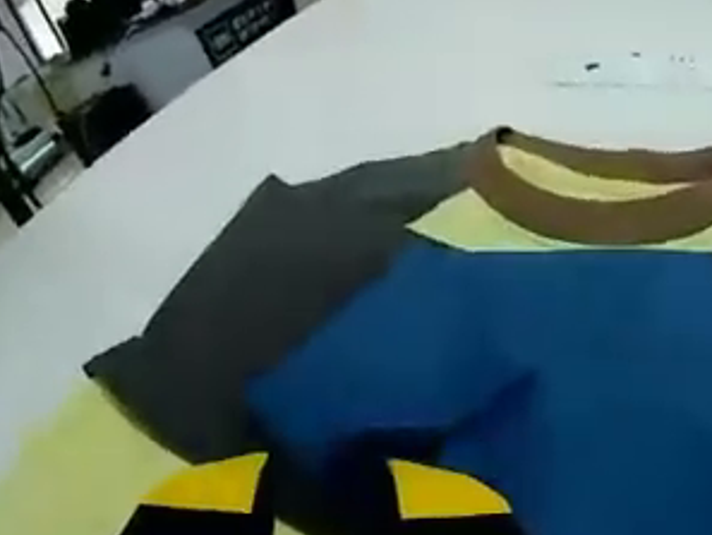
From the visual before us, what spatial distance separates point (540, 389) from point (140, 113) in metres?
2.480

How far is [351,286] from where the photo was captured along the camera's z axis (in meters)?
0.204

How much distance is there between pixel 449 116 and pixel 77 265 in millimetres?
277

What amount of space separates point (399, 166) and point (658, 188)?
0.132 metres

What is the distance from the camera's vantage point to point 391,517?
92 mm

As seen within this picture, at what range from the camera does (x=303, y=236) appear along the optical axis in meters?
0.239

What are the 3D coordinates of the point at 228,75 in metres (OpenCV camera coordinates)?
(-0.153, -0.234, 0.572)

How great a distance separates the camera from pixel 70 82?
2.305m

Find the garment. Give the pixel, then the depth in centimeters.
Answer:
[646, 375], 12.9 centimeters

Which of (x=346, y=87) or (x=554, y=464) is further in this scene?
(x=346, y=87)

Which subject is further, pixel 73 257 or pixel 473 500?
pixel 73 257

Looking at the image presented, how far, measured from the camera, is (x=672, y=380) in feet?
0.407

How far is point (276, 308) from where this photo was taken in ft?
0.680

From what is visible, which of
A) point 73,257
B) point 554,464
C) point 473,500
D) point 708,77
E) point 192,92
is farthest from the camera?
point 192,92

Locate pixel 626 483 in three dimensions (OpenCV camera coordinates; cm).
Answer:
(7.1, 5.7, 11.0)

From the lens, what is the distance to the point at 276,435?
0.160 meters

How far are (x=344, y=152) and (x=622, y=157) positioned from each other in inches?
6.62

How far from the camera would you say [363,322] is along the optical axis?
184mm
